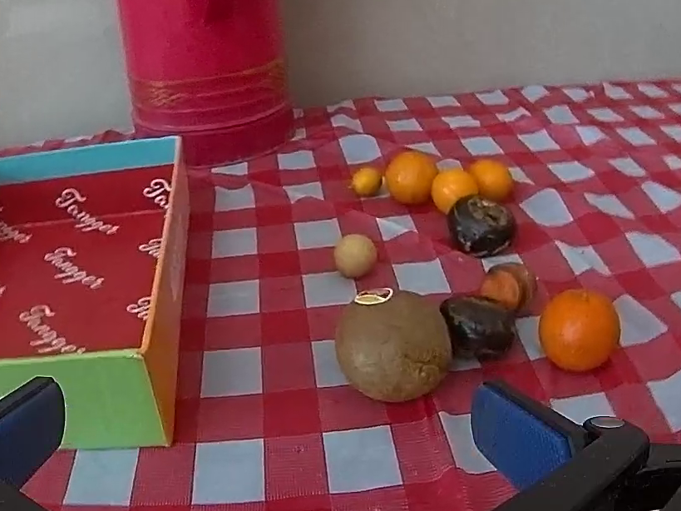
### Estimate the brown kiwi near 392,340's real width, not how big it looks in the image.
About 52 millimeters.

### Of the orange near 577,325 and the cardboard box near 46,265, which one is farther from the camera?
The cardboard box.

### I'd like the distance from the camera to the brown kiwi near 392,340.
About 260 millimeters.

